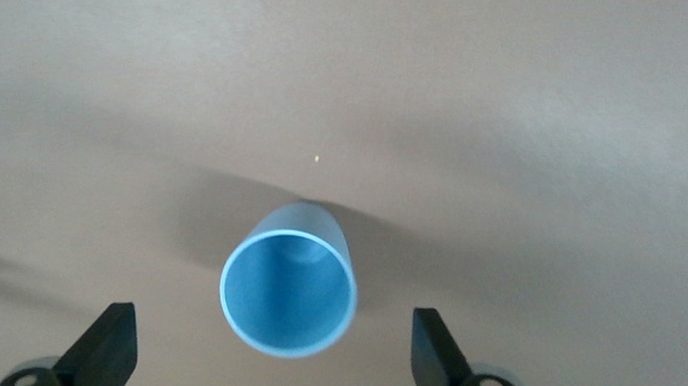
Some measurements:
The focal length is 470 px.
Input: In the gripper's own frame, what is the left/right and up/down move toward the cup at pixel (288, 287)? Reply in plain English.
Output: The alignment correction needed for the cup at pixel (288, 287) in the gripper's frame is 0.1 centimeters to the left and 5.1 centimeters down.
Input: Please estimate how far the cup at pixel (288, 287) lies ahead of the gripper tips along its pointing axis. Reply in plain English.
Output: Projected onto the approach axis, the distance from the fingertips to the cup at pixel (288, 287) comes to 17.9 centimeters.
